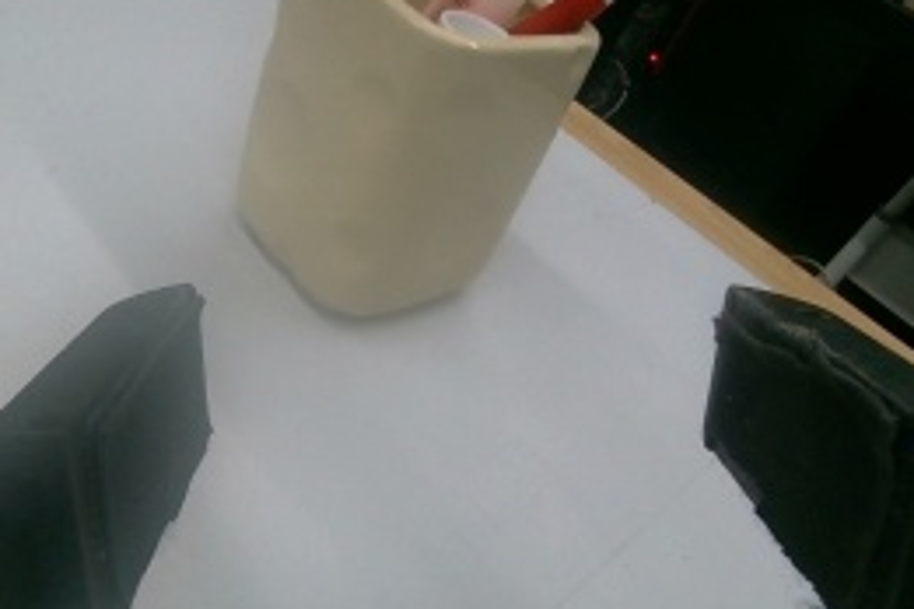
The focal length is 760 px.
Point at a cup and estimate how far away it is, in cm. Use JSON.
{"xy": [400, 120], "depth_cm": 21.1}
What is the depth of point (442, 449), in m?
0.24
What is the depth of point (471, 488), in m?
0.23
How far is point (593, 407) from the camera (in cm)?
27.8
